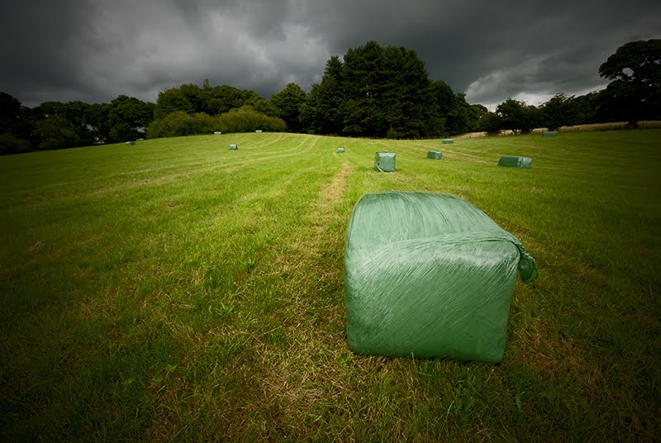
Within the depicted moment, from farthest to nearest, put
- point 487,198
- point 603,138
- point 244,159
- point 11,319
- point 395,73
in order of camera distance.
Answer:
1. point 395,73
2. point 603,138
3. point 244,159
4. point 487,198
5. point 11,319

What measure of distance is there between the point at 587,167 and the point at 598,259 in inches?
539

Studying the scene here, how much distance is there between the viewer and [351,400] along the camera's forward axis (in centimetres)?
148

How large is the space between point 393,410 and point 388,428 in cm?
10

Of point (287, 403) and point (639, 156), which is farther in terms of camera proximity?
point (639, 156)

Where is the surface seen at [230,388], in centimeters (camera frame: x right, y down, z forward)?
(-69, 115, 153)

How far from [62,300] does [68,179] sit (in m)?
10.6

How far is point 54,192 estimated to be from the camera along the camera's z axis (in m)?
7.21

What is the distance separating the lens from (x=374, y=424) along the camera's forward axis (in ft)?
4.42

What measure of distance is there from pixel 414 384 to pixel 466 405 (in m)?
0.31

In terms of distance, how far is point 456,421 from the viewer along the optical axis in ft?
4.46

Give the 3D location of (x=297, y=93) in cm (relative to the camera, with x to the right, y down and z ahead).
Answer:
(-871, -3323, 5816)

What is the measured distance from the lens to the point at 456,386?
60.9 inches

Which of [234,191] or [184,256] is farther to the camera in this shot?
[234,191]

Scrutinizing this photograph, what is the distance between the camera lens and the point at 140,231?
4059 millimetres

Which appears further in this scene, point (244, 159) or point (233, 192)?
point (244, 159)

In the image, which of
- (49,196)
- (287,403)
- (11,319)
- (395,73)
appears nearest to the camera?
(287,403)

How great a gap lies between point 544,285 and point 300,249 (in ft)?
9.96

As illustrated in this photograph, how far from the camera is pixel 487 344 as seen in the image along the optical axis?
1.62m

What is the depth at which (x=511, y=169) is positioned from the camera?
11.2 m

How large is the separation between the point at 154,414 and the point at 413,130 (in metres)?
50.7

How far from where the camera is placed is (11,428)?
1328mm

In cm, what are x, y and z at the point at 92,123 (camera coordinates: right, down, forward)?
(-6299, -2587, 5903)
